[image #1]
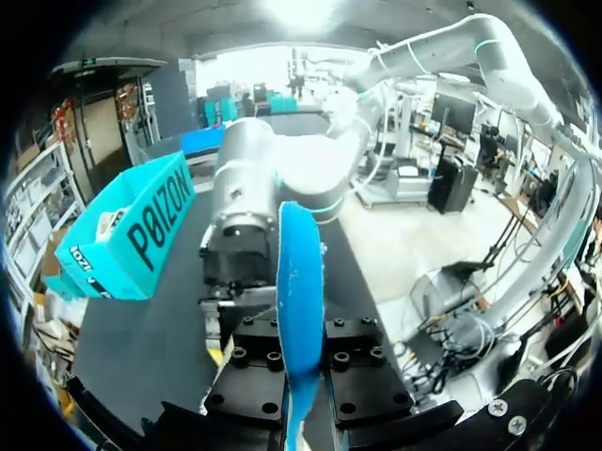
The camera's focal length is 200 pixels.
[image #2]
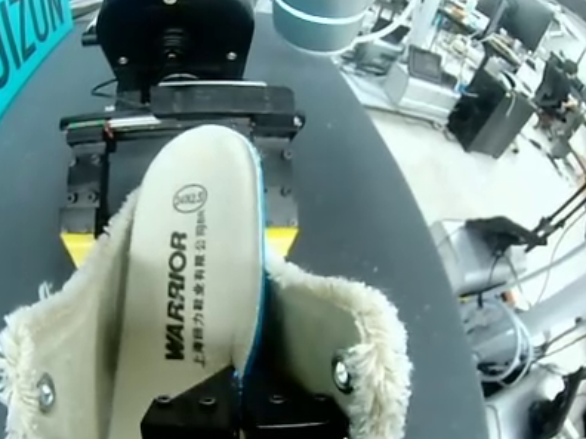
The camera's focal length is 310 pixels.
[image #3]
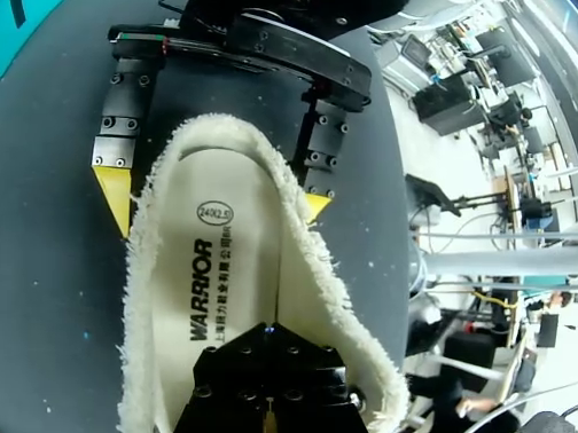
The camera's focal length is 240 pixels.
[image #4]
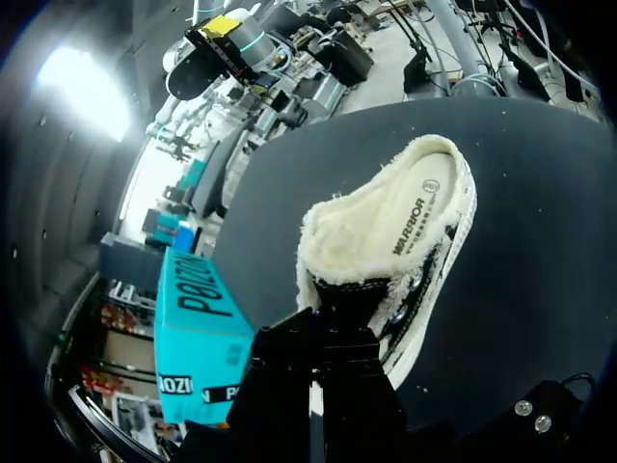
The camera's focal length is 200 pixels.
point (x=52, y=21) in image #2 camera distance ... 30.3 cm
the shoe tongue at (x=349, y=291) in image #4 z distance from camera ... 10.1 cm
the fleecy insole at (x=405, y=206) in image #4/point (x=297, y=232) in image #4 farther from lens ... point (x=297, y=232) in image #4
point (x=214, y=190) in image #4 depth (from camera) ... 109.7 cm
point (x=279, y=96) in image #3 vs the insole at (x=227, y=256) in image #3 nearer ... the insole at (x=227, y=256) in image #3
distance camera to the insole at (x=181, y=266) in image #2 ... 11.9 cm
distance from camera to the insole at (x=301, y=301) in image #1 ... 6.5 cm
